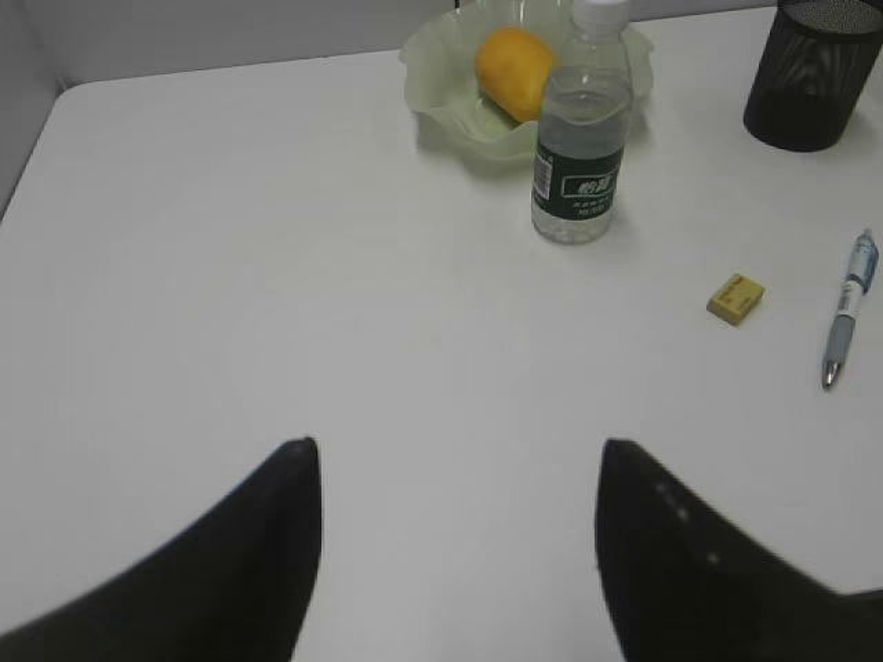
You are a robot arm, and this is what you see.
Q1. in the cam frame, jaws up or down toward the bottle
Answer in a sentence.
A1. Shift up, then it points at the bottle.

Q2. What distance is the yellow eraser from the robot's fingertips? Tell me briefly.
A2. 377 millimeters.

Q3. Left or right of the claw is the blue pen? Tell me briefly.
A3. From what I can see, right.

